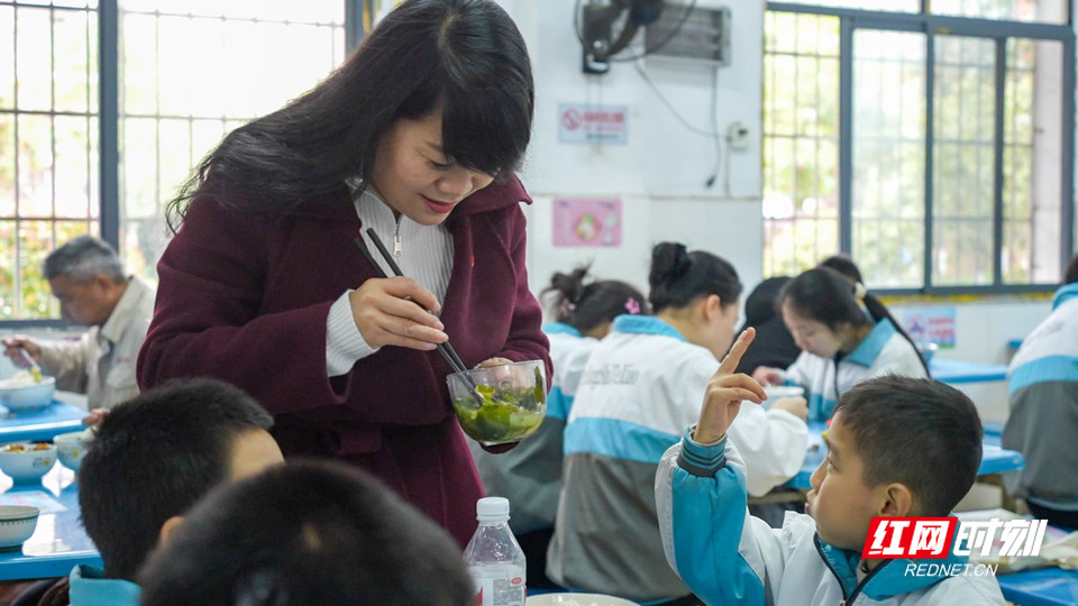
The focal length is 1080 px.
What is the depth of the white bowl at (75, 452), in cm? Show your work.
Endpoints: (74, 432), (74, 471)
Physical span ≈ 10.2 cm
Span in pixels = 471 − 432 = 39 px
Depth = focal length × physical span / span in pixels = 1080 × 10.2 / 39 = 282.5 cm
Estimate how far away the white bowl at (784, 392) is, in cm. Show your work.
Endpoints: (766, 394), (804, 390)
Physical span ≈ 12.6 cm
Span in pixels = √((804 − 766)² + (394 − 390)²) = 38 px
Depth = focal length × physical span / span in pixels = 1080 × 12.6 / 38 = 358.1 cm
